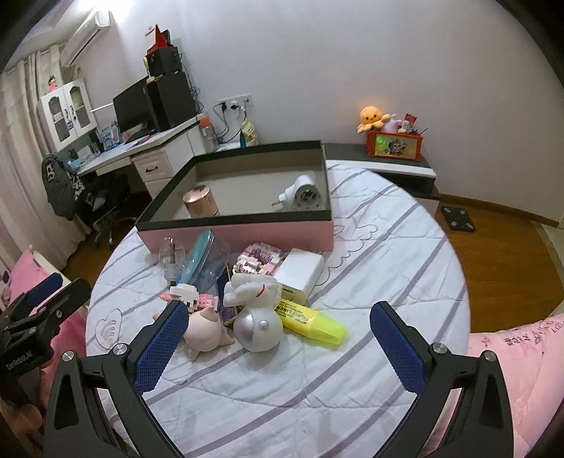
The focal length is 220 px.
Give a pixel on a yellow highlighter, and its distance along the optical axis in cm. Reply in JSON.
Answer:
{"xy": [312, 321], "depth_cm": 18.5}

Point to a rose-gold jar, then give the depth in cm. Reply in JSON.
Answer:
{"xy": [201, 201], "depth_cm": 29.5}

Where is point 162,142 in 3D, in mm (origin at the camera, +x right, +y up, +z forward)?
(-648, 559, 1004)

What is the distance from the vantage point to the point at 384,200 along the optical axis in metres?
0.309

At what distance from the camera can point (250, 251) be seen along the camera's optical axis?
0.251m

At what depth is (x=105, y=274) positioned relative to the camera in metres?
0.286

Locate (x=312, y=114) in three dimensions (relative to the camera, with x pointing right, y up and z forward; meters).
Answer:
(0.220, 0.817, 1.212)

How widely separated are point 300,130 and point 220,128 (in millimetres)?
579

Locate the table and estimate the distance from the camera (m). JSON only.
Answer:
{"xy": [370, 282], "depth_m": 0.215}

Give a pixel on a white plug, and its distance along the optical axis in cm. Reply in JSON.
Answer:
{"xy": [303, 194], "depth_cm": 28.7}

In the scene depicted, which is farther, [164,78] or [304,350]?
[164,78]

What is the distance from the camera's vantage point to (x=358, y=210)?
30.1 centimetres

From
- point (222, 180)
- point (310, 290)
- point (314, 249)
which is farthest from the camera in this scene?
point (222, 180)

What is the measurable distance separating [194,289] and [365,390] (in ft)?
0.601

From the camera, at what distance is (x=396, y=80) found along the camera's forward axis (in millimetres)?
892

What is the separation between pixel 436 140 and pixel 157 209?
1.595 metres

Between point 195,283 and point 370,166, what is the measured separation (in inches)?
42.45

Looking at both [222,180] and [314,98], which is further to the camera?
[314,98]

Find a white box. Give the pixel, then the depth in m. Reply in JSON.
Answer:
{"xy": [300, 270], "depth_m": 0.223}

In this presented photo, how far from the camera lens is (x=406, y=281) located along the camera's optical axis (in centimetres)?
20.6

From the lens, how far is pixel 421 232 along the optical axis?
0.820ft

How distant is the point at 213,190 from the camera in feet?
1.335
